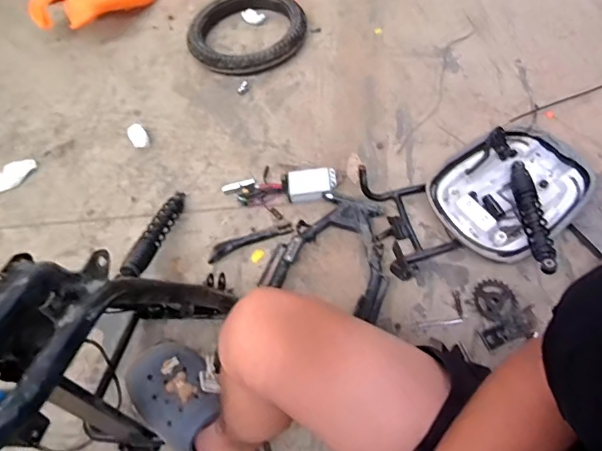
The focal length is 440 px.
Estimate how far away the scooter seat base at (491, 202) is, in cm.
101.9
